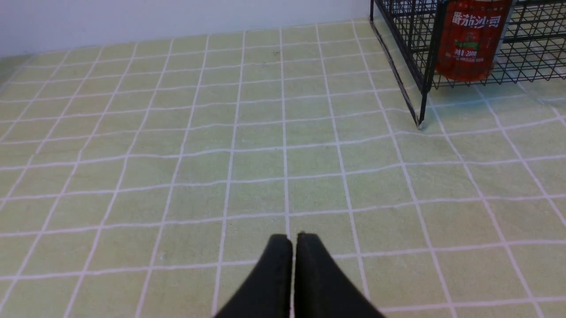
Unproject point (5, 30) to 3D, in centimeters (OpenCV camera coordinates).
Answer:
(-37.2, -17.8, 53.1)

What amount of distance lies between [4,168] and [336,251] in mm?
318

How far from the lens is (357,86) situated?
1.406 ft

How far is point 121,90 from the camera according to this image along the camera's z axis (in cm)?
46.2

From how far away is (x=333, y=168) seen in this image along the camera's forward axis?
13.37 inches

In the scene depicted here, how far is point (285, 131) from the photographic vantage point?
0.382 metres

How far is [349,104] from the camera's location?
0.405 metres

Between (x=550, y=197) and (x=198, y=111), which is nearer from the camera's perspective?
(x=550, y=197)

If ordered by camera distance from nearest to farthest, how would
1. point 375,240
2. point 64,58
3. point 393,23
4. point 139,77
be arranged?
point 375,240, point 393,23, point 139,77, point 64,58

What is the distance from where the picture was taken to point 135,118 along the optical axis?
1.369ft

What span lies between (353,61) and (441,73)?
11.6 centimetres

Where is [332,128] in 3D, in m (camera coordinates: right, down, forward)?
(0.046, -0.034, 0.380)

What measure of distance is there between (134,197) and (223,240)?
9.4cm

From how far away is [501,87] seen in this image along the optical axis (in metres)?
0.404

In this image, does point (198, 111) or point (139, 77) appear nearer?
point (198, 111)

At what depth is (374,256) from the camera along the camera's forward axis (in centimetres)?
27.4

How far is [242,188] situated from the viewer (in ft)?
1.085

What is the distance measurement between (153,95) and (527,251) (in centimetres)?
38.2

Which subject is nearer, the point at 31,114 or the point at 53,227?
the point at 53,227

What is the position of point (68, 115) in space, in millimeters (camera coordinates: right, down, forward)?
(-233, -53, 434)

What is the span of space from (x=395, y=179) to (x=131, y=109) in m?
0.285

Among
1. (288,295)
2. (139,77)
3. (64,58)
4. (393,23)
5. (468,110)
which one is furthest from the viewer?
(64,58)

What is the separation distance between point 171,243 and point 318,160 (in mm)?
139
